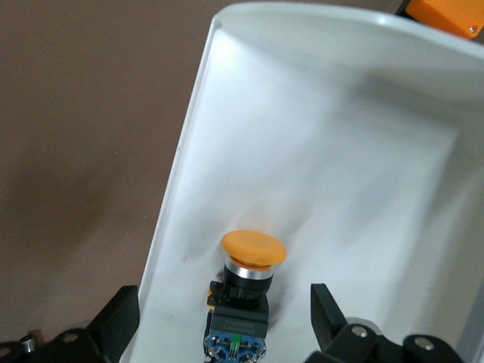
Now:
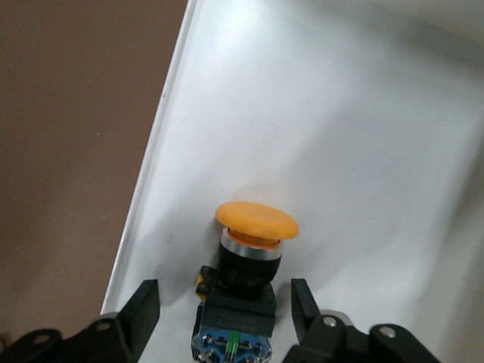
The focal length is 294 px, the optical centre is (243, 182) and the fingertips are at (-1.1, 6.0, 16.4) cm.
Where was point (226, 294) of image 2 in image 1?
[229, 305]
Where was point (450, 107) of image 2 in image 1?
[413, 147]
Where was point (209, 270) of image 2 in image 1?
[216, 284]
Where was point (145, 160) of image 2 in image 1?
[165, 199]
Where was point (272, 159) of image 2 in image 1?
[266, 193]
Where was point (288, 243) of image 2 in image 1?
[280, 262]
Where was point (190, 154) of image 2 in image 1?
[200, 192]
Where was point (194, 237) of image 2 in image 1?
[204, 257]
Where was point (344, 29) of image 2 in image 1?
[311, 83]
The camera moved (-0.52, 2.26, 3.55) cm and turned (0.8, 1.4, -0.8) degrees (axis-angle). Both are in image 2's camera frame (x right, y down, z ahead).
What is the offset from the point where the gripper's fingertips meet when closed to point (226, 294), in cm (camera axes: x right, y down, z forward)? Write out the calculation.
Same point in image 1: (229, 305)
Lens distortion: small
With the camera's turn undone = (229, 305) rotated by (-0.8, -1.4, 0.8) degrees = (220, 310)
Disparity in y = 310 − 294 = 16 px
Pixels from centre = 310 − 182 = 128 px
Depth = (focal length × move down − pixels from centre × move ahead) / disparity = (294 × 2.26 − 128 × 3.55) / 16 = (664.44 − 454.4) / 16 = 210.04 / 16 = 13.1 cm
Right of the camera = (x − centre x) × depth / focal length = (226 − 243) × 13.1 / 294 = -0.8 cm
Down from the camera = (y − centre y) × depth / focal length = (294 − 182) × 13.1 / 294 = 5.0 cm
From the fingertips = (right, down, depth) − fingertips = (-0.8, 5.0, 13.1) − (-1.1, 6.0, 16.4) = (0.3, -1.0, -3.3) cm
Is that point where the fingertips would close? maybe
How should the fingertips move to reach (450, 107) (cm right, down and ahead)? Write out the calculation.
Same point in image 1: (413, 147)
Lens distortion: small
With the camera's turn undone = (413, 147) rotated by (-0.8, -1.4, 0.8) degrees = (404, 154)
Disparity in y = 154 − 107 = 47 px
Pixels from centre = 154 − 182 = -28 px
Depth = (focal length × move down − pixels from centre × move ahead) / disparity = (294 × 2.26 − (-28) × 3.55) / 47 = (664.44 − (-99.4)) / 47 = 763.84 / 47 = 16.3 cm
Right of the camera = (x − centre x) × depth / focal length = (450 − 243) × 16.3 / 294 = 11.5 cm
Down from the camera = (y − centre y) × depth / focal length = (107 − 182) × 16.3 / 294 = -4.2 cm
From the fingertips = (right, down, depth) − fingertips = (11.5, -4.2, 16.3) − (-1.1, 6.0, 16.4) = (12.6, -10.2, -0.1) cm
Is that point where the fingertips would close? no
